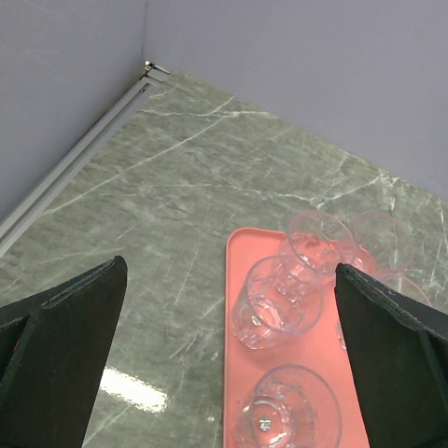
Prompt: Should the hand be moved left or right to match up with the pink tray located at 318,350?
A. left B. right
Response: B.

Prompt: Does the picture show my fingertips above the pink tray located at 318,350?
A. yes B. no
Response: A.

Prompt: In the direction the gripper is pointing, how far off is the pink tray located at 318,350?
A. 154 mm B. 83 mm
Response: B.

